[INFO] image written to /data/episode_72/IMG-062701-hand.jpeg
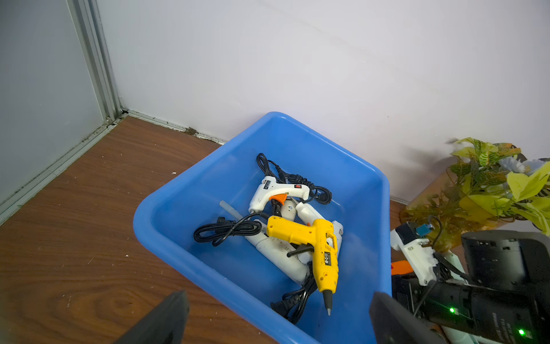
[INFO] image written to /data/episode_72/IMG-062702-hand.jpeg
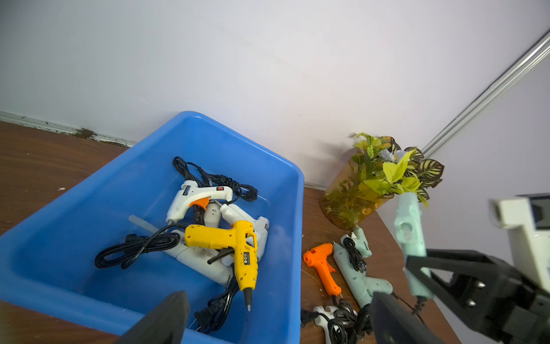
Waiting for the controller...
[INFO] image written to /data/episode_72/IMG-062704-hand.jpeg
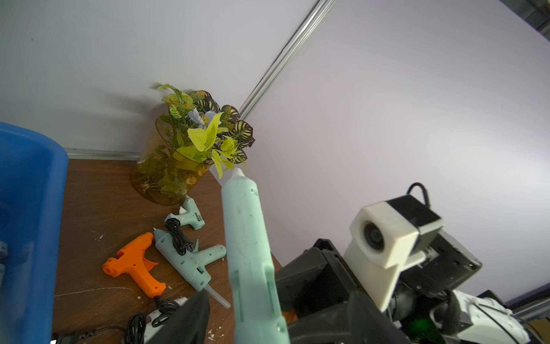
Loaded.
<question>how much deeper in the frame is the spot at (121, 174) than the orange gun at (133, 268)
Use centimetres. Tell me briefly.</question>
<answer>By about 12.9 centimeters.</answer>
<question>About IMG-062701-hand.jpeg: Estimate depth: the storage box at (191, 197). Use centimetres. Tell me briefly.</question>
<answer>Estimated at 26.6 centimeters.</answer>
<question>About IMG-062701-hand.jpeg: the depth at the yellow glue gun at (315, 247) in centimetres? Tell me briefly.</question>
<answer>Depth: 29.2 centimeters.</answer>
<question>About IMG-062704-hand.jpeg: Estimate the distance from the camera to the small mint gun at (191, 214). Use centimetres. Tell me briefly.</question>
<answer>It's roughly 52.6 centimeters from the lens.</answer>
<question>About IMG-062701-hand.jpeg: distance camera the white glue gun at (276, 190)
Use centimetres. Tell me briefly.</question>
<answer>It's about 39.7 centimeters away.</answer>
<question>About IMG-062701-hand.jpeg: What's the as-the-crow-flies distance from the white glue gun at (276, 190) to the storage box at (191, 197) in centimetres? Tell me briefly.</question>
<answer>About 17.7 centimeters, straight-line.</answer>
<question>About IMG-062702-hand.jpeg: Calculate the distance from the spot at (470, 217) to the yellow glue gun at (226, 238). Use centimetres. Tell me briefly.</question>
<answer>Looks like 74.0 centimeters.</answer>
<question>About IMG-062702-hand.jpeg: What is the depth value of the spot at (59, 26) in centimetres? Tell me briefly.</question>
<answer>Somewhere near 32.2 centimeters.</answer>
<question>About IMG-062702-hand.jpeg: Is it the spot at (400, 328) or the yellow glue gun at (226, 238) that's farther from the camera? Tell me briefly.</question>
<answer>Looks like the yellow glue gun at (226, 238).</answer>
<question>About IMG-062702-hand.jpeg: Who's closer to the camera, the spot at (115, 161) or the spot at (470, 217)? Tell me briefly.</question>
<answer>That would be the spot at (115, 161).</answer>
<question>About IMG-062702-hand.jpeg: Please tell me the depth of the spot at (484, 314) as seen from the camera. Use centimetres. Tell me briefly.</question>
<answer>It's 19.4 centimeters away.</answer>
